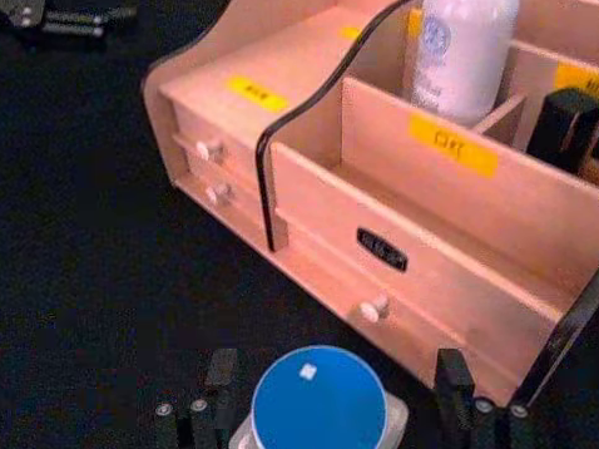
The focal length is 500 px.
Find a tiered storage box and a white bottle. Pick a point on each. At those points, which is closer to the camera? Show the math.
Tiered storage box: at (330, 222), depth ~ 25.6 cm
White bottle: at (468, 20), depth ~ 22.1 cm
Comparison: 22.1 < 25.6
Closer: white bottle
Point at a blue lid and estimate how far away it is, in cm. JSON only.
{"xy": [317, 410], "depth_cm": 19.3}
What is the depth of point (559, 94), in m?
0.23
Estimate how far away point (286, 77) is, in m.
0.33
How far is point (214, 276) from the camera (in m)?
0.31
